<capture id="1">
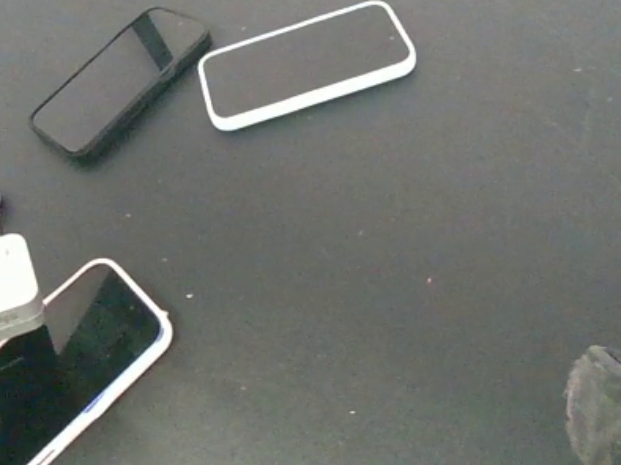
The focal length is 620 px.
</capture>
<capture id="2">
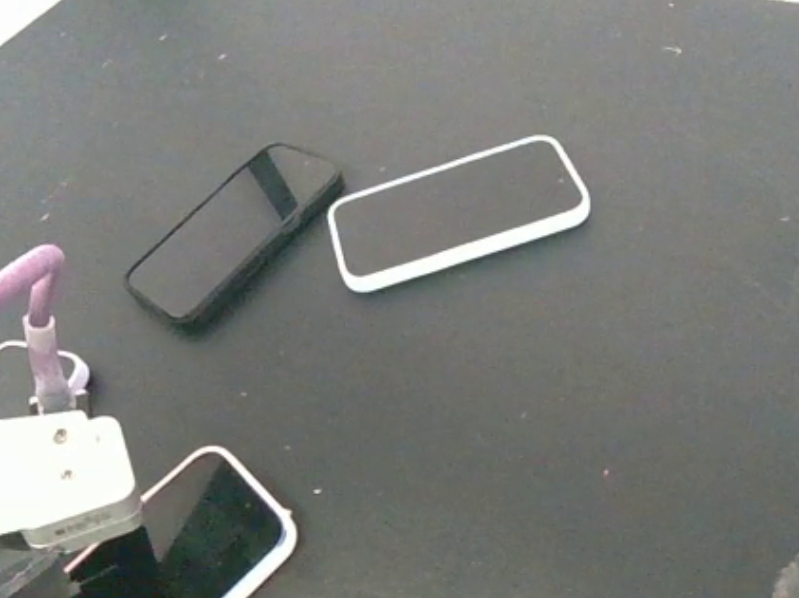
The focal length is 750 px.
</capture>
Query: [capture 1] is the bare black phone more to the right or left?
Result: left
